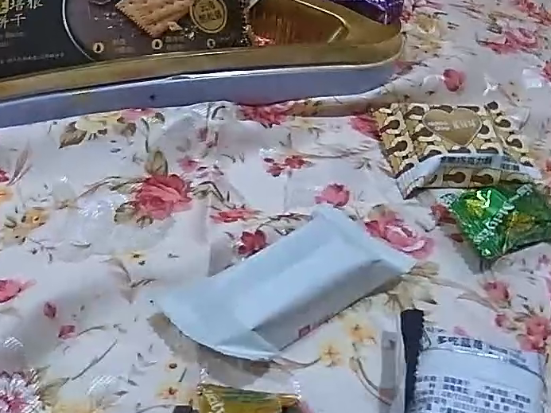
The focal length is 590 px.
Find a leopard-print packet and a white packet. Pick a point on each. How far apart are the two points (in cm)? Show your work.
Leopard-print packet: at (461, 139), depth ≈ 23.7 cm
White packet: at (294, 282), depth ≈ 18.1 cm
Offset in the image plane ≈ 9.9 cm
Depth offset = 23.7 − 18.1 = 5.6 cm
Distance = √(offset in the image plane² + depth offset²) = √(9.9² + 5.6²) = 11.4 cm
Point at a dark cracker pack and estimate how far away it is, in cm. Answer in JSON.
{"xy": [95, 4], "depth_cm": 22.8}
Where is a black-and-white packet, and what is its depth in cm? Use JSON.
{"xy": [469, 402], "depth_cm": 15.5}
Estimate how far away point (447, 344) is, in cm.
16.8
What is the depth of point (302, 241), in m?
0.190
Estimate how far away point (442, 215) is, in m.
0.233
